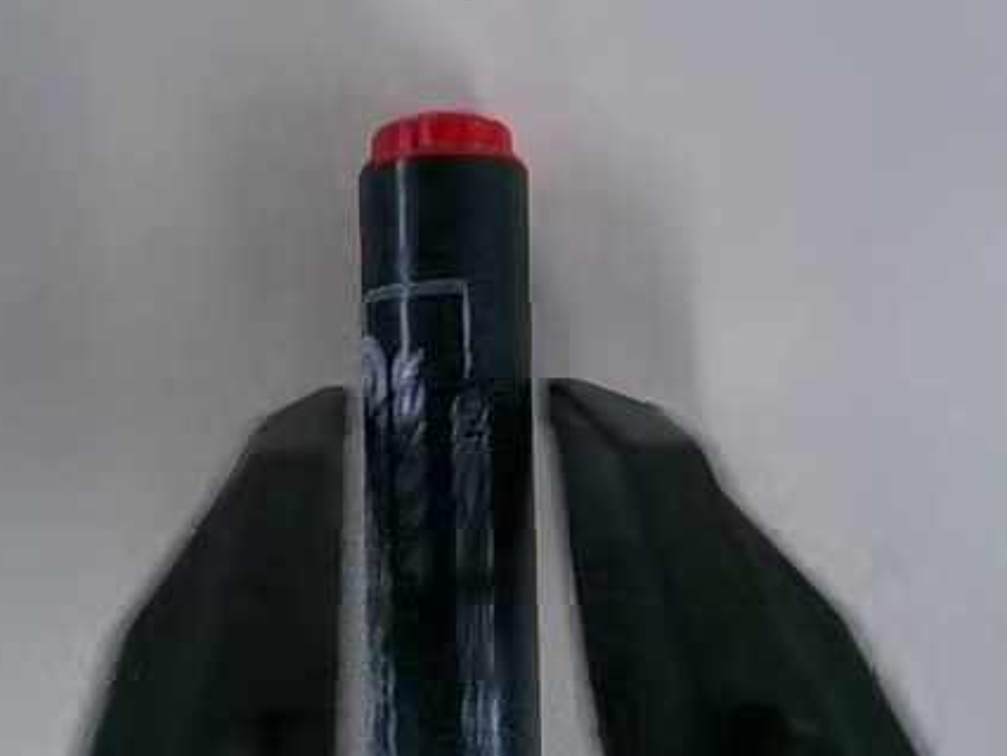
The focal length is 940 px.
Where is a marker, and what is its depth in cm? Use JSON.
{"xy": [452, 724], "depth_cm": 9.2}
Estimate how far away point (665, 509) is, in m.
0.07
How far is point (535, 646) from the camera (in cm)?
9.8
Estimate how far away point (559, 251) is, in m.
0.11
